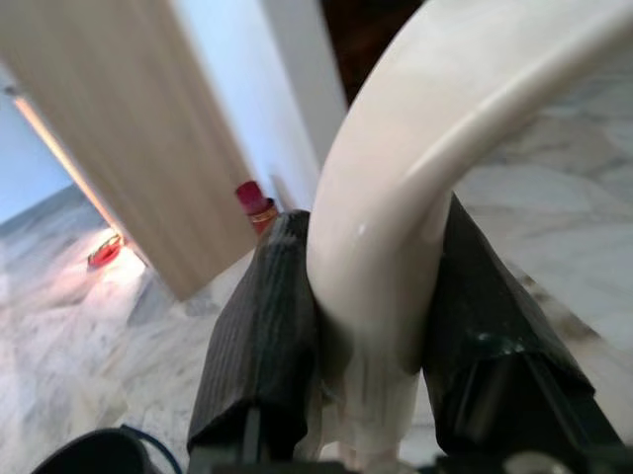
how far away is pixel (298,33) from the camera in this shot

~87.1 centimeters

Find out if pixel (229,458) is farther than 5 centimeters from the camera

Yes

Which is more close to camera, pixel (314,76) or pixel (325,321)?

Pixel (325,321)

